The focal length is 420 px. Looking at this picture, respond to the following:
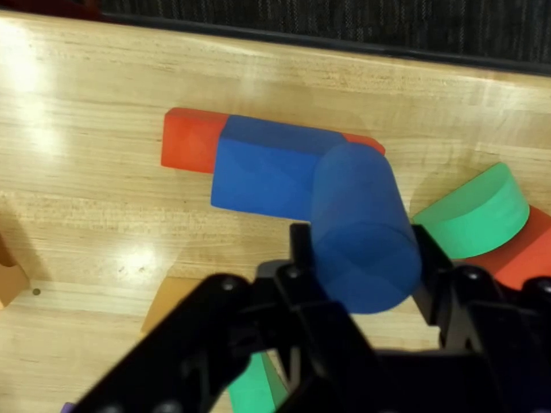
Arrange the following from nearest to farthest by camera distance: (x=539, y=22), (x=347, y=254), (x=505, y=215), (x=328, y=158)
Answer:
(x=347, y=254) < (x=328, y=158) < (x=505, y=215) < (x=539, y=22)

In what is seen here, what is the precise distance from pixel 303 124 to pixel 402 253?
192mm

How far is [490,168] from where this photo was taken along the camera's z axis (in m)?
0.32

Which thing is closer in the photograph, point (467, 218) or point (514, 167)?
point (467, 218)

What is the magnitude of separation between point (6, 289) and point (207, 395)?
11.96 inches

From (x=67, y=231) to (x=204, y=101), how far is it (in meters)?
0.16

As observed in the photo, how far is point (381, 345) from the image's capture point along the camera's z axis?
0.38 metres

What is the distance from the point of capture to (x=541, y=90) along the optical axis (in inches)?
12.00

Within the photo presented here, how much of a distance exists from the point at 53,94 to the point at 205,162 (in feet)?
0.42

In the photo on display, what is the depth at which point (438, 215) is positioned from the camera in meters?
0.32

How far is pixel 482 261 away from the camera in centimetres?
32.9

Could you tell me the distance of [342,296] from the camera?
0.474ft

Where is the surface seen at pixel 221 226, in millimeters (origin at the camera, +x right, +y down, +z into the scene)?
(-43, 16, 343)

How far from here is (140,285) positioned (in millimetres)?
362

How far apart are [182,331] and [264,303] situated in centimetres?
2.7

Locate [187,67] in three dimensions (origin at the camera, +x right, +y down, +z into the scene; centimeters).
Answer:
(-6.3, -9.9, 30.1)

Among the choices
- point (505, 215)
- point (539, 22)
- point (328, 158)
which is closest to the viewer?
point (328, 158)

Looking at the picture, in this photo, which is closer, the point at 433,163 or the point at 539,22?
the point at 433,163

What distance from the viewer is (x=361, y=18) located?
1214mm

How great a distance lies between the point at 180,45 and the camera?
0.30m

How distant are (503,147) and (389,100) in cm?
9.7

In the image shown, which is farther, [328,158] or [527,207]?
[527,207]

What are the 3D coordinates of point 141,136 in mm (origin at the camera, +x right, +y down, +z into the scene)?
(-100, -53, 318)
